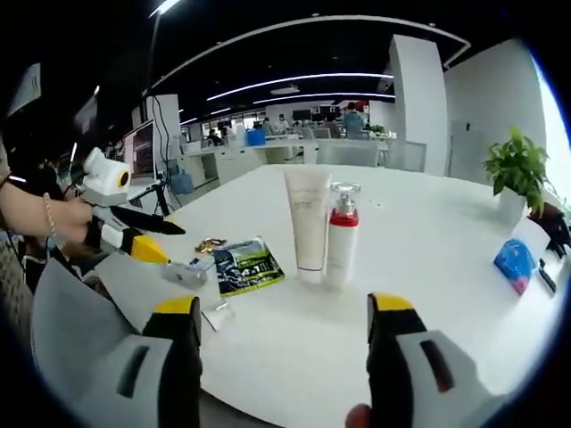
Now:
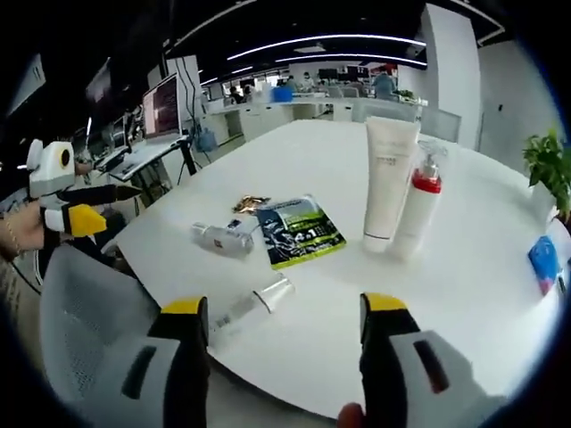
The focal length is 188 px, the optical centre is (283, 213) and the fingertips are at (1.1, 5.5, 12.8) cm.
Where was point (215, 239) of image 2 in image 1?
[177, 273]
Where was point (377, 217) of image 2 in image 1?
[304, 252]
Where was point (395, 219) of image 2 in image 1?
[322, 253]
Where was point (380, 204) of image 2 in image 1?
[304, 242]
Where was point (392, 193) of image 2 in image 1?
[312, 231]
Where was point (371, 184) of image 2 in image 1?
[294, 225]
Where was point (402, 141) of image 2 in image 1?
[315, 187]
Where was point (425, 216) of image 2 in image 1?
[347, 248]
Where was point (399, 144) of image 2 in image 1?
[312, 190]
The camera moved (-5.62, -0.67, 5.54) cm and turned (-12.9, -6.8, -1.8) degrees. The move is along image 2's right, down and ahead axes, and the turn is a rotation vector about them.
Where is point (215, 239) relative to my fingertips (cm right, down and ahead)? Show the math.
In image 1: (177, 273)
Lens distortion: too large to triangulate
Depth by eye ≈ 28.9 cm
Right of the camera ≈ -11.1 cm
Down from the camera ≈ 4.2 cm
Offset = (right, down, depth) - fingertips = (-11.1, 4.2, 28.9) - (1.1, 5.5, 12.8) = (-12.2, -1.3, 16.1) cm
Between the fingers? no
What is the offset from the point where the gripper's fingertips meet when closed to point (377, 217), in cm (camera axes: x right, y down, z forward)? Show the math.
In image 1: (304, 252)
Lens distortion: too large to triangulate
Depth by eye ≈ 21.7 cm
Right of the camera ≈ 11.9 cm
Down from the camera ≈ 0.5 cm
Offset = (right, down, depth) - fingertips = (11.9, 0.5, 21.7) - (1.1, 5.5, 12.8) = (10.8, -5.0, 8.9) cm
Between the fingers? no
